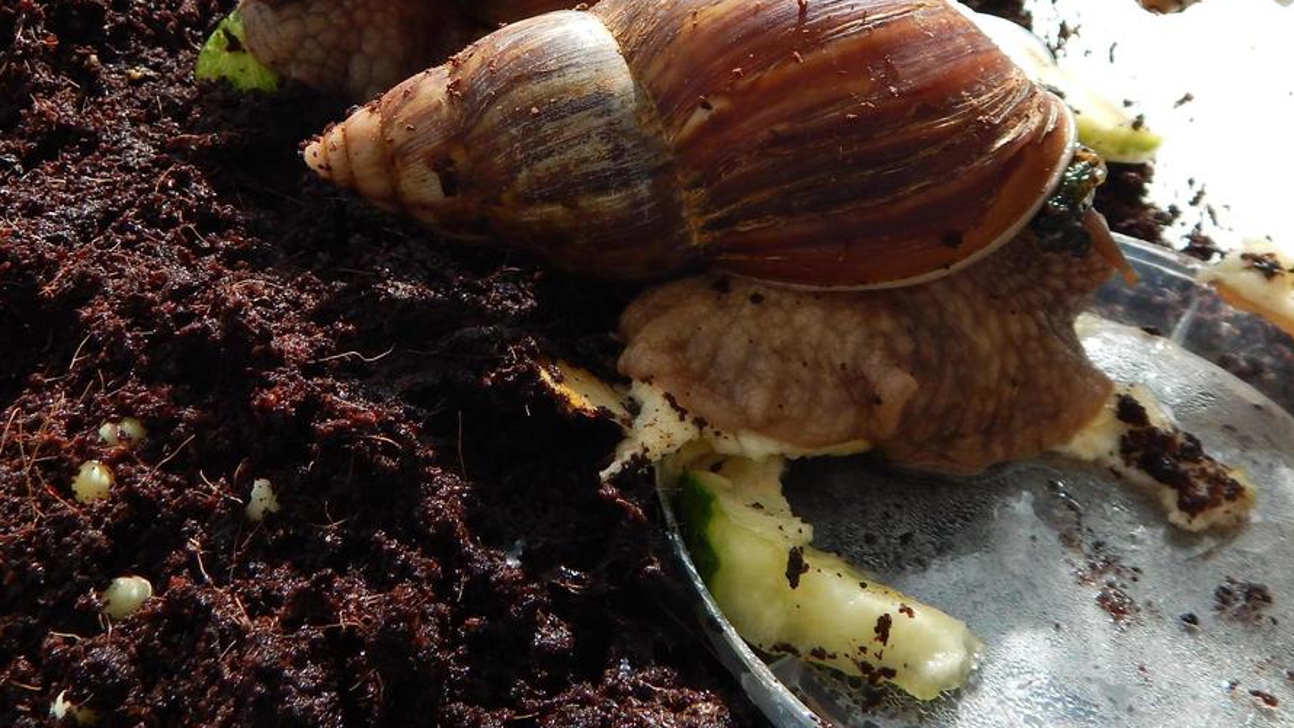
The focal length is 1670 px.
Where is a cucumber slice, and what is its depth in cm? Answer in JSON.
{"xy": [809, 587], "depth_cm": 19.2}
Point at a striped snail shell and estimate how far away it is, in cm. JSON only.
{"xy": [726, 130], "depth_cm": 19.4}
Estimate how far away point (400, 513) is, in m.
0.182
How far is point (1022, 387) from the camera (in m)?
0.209
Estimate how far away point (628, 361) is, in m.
0.198
